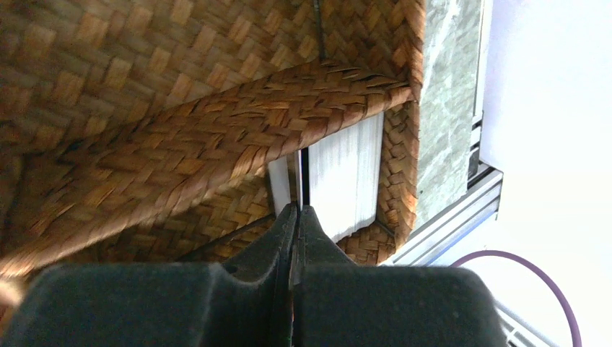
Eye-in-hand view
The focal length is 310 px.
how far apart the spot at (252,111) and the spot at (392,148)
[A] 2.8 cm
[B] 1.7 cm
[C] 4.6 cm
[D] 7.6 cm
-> [D] 7.6 cm
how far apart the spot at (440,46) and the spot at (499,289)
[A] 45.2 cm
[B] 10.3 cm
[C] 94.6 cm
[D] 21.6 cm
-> [A] 45.2 cm
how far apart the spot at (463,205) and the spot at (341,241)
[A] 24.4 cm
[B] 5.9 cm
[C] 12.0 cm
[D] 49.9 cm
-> [A] 24.4 cm
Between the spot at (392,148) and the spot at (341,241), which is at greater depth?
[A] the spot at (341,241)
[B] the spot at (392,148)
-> [A] the spot at (341,241)
